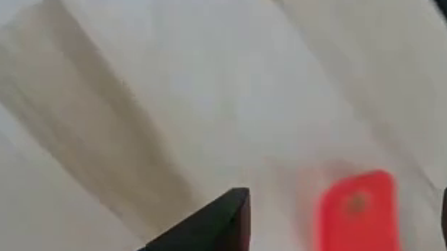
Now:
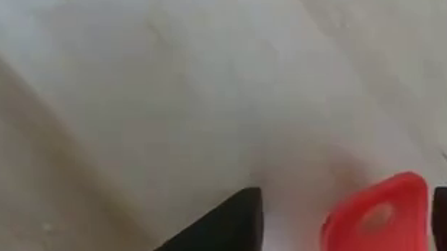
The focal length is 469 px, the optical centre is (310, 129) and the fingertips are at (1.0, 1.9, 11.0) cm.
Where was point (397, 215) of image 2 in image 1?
[373, 203]
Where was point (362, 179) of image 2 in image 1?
[344, 174]
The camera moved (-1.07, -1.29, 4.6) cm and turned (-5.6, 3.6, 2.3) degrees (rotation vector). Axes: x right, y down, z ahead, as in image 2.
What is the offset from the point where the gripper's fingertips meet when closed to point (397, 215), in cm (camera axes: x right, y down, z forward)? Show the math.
Same point in image 1: (373, 203)
Lens distortion: small
Without the rotation = (373, 203) rotated by (5.6, -3.6, -2.3) degrees = (345, 154)
Parallax in y = 154 - 215 = -61 px
Pixels from centre = 154 - 129 = 25 px
Depth = (focal length * move down - pixels from centre * move ahead) / parallax = (469 * (-1.29) - 25 * 4.6) / (-61) = (-605.01 - 115) / (-61) = -720.01 / (-61) = 11.8 cm
Right of the camera = (x - centre x) * depth / focal length = (397 - 310) * 11.8 / 469 = 2.2 cm
Down from the camera = (y - centre y) * depth / focal length = (215 - 129) * 11.8 / 469 = 2.2 cm
Offset = (right, down, depth) - fingertips = (2.2, 2.2, 11.8) - (1.0, 1.9, 11.0) = (1.2, 0.3, 0.8) cm
Between the fingers? maybe
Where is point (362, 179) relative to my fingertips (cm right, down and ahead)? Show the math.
Same point in image 1: (344, 174)
Lens distortion: small
Without the rotation = (344, 174) rotated by (5.6, -3.6, -2.3) degrees = (315, 127)
Parallax in y = 127 - 179 = -52 px
Pixels from centre = 127 - 129 = -2 px
Depth = (focal length * move down - pixels from centre * move ahead) / parallax = (469 * (-1.29) - (-2) * 4.6) / (-52) = (-605.01 - (-9.2)) / (-52) = -595.81 / (-52) = 11.5 cm
Right of the camera = (x - centre x) * depth / focal length = (362 - 310) * 11.5 / 469 = 1.3 cm
Down from the camera = (y - centre y) * depth / focal length = (179 - 129) * 11.5 / 469 = 1.2 cm
Offset = (right, down, depth) - fingertips = (1.3, 1.2, 11.5) - (1.0, 1.9, 11.0) = (0.3, -0.7, 0.5) cm
Between the fingers? maybe
